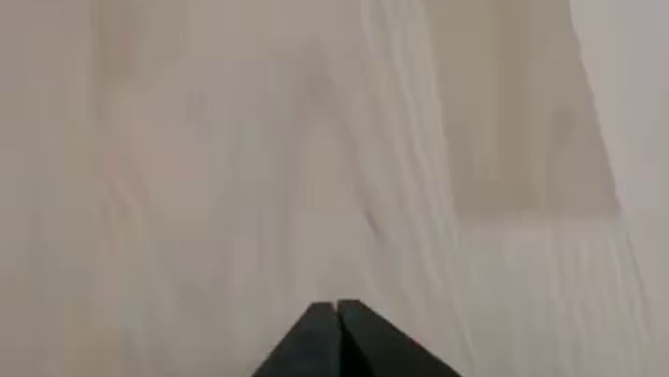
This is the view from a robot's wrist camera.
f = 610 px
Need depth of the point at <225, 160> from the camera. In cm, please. 14.4 centimeters
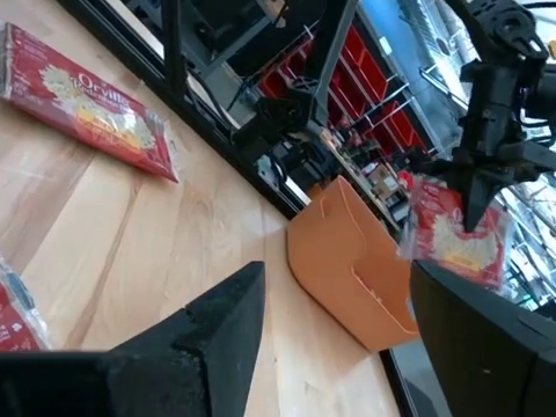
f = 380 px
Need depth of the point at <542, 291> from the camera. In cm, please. 400.4 centimeters
